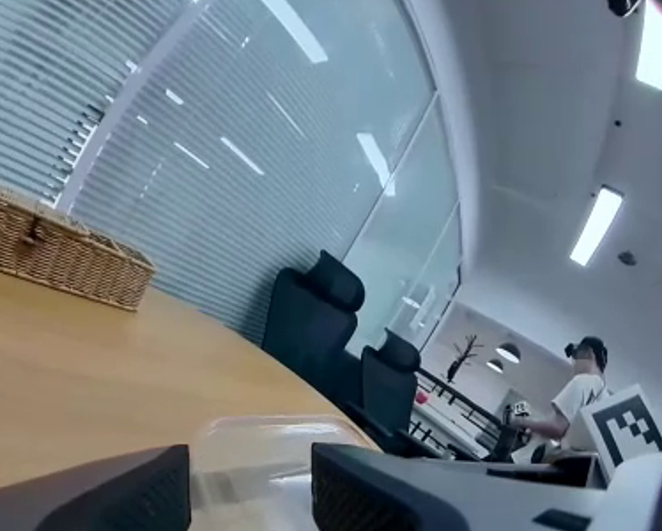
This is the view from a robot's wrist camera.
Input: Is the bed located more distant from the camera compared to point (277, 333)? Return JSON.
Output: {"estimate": null}
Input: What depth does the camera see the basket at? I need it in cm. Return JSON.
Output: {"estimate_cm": 26.3}
